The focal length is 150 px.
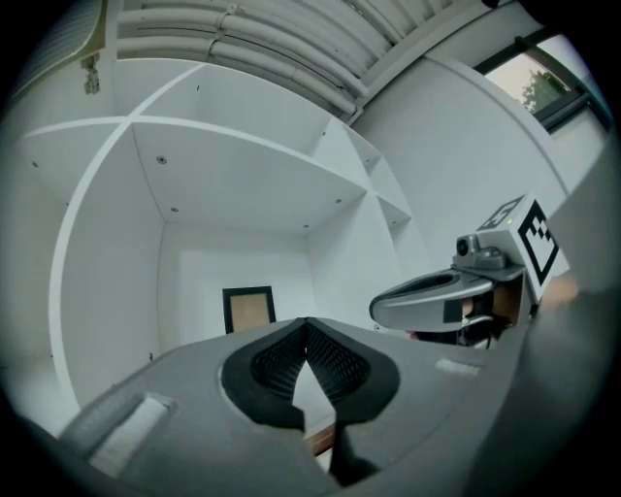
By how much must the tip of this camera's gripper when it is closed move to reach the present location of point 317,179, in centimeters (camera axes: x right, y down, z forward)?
(0.7, -16.8, 12.4)

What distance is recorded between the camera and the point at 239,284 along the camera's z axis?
1.020 feet

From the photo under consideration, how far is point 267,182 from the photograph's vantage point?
22.2 centimetres

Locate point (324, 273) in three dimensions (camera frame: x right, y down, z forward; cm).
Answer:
(4.1, 7.1, 38.3)

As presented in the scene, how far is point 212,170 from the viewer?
173 mm

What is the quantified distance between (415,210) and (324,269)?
686mm

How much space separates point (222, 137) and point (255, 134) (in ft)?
1.166

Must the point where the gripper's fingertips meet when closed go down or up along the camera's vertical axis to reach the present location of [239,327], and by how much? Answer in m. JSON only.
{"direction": "down", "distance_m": 0.117}

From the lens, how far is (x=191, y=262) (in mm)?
268

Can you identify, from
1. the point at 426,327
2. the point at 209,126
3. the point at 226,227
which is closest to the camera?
the point at 426,327

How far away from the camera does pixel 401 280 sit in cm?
24.0

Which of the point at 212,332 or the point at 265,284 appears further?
the point at 265,284

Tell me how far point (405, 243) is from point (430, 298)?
0.459 metres

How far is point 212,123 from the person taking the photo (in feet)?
1.024

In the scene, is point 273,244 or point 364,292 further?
point 273,244

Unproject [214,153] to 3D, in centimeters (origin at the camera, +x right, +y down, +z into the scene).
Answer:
(-12.1, -12.0, 15.1)

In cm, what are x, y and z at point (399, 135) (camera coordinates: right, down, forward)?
(60.0, -74.1, 74.1)

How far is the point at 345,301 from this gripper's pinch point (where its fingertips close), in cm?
23.6

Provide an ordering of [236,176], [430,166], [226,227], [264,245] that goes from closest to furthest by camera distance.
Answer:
[236,176], [226,227], [264,245], [430,166]

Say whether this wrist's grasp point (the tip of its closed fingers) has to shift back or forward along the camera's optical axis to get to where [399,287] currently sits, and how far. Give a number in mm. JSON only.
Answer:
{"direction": "forward", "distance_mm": 31}

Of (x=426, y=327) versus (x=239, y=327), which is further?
(x=239, y=327)

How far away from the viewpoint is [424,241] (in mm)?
656

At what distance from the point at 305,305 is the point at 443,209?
31.33 inches

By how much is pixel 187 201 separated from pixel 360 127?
4.565 ft

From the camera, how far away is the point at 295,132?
41.2 cm

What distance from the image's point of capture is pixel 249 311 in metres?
0.293

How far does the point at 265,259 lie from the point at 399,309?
12.78 inches
